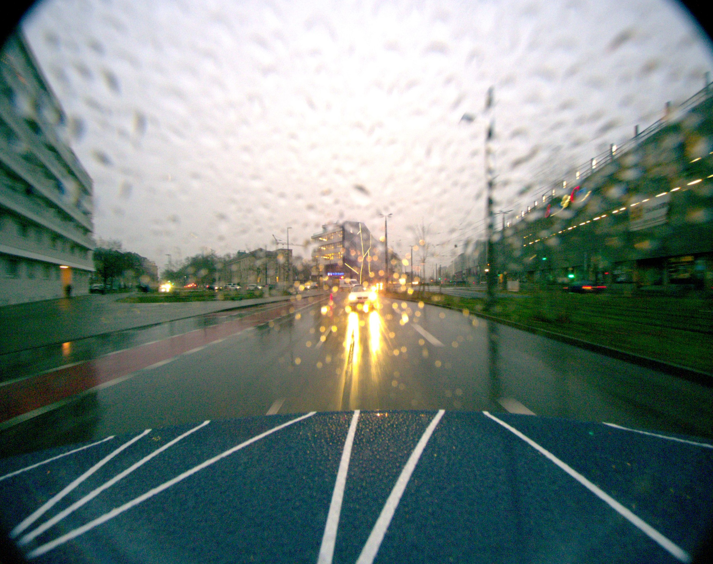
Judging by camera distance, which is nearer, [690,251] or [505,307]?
[505,307]

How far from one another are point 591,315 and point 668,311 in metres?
4.93

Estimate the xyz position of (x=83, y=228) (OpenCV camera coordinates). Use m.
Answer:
(-36.13, -7.36, 32.93)

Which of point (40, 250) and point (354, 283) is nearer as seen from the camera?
point (40, 250)

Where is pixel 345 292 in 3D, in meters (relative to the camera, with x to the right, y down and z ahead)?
(-2.79, 1.56, 54.20)

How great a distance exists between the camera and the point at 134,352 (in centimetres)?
682

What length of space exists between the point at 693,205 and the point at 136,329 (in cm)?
5445

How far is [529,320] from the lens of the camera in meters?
9.32

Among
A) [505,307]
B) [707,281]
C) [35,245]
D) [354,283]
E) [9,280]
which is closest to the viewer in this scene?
[505,307]

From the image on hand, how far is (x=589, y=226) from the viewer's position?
49.8 metres

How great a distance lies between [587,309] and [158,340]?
20382 mm

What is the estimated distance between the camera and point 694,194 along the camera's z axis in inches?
1174

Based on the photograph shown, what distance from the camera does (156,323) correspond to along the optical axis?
39.3 ft

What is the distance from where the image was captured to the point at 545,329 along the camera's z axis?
734 cm

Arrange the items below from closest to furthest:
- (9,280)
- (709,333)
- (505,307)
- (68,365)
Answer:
(68,365)
(709,333)
(505,307)
(9,280)

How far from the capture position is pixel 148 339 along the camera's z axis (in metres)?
8.38

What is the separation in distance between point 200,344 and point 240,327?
2793 millimetres

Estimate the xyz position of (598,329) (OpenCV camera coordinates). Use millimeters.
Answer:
(7406, 1370, 7721)

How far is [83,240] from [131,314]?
29.9m

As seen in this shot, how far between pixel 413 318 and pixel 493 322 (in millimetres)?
3196

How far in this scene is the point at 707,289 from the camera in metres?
29.3

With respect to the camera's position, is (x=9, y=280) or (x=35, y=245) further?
(x=35, y=245)

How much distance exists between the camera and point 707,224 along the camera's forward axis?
93.9 ft
